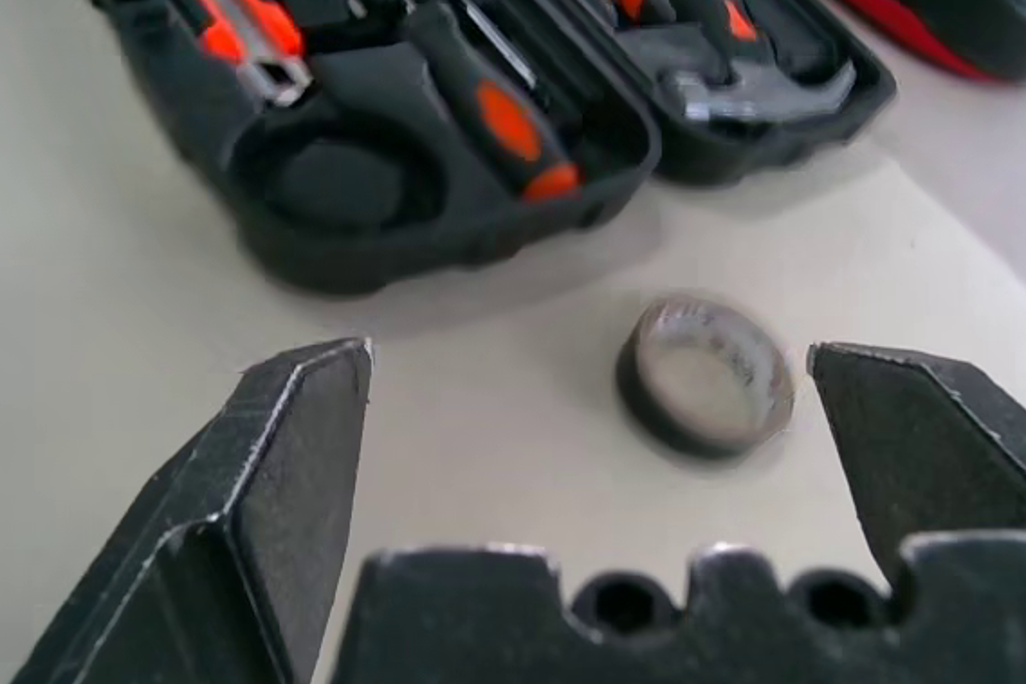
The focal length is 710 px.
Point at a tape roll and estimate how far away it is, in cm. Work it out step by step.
Position in the image: (704, 376)
Endpoints: (632, 336), (783, 427)
Apparent span = √((783 − 632)² + (427 − 336)²) = 176 px
Real span ≈ 5.0 cm
Depth = focal length × real span / apparent span = 710 × 5.0 / 176 = 20.2 cm
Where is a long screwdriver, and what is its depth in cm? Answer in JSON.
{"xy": [494, 110], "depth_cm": 22.3}
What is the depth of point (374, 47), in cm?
23.8
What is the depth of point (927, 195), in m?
0.300
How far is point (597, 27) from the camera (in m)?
0.268
